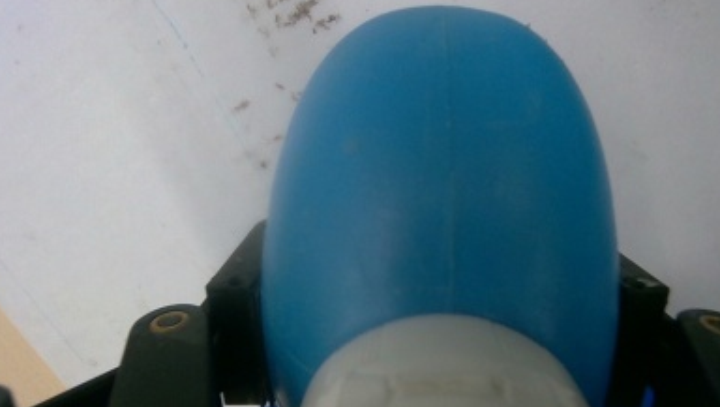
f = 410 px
Which one is closer to the lens, the spot at (242,387) or the spot at (587,8), in this image? Answer: The spot at (242,387).
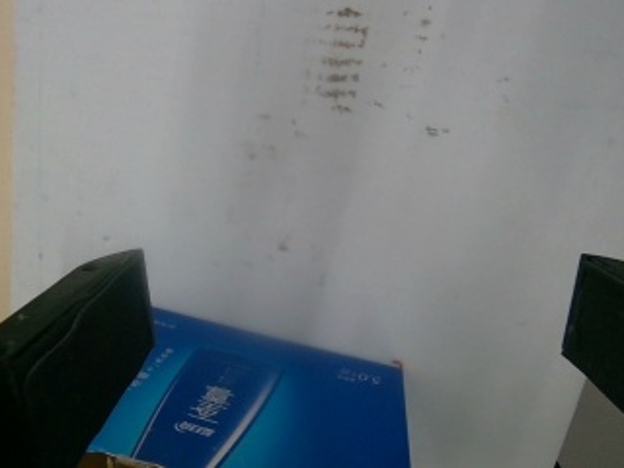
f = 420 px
Which one is closer to the lens, the spot at (227,24) or the blue carton at (273,400), in this image? Answer: The blue carton at (273,400).
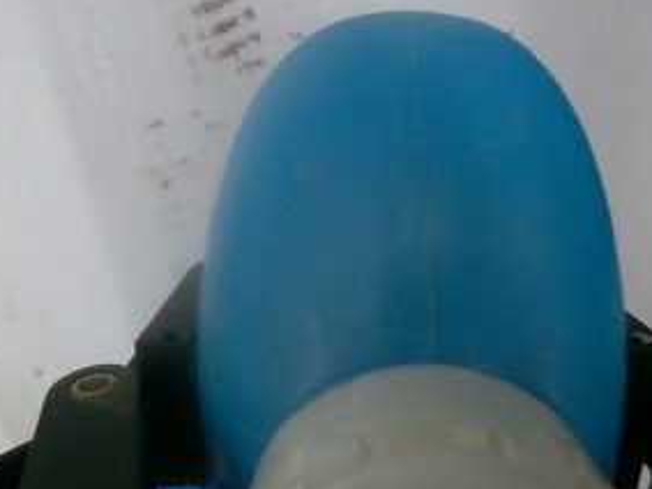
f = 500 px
Which one is closer to the lens, the spot at (482,268) or the spot at (123,1), in this image? Answer: The spot at (482,268).
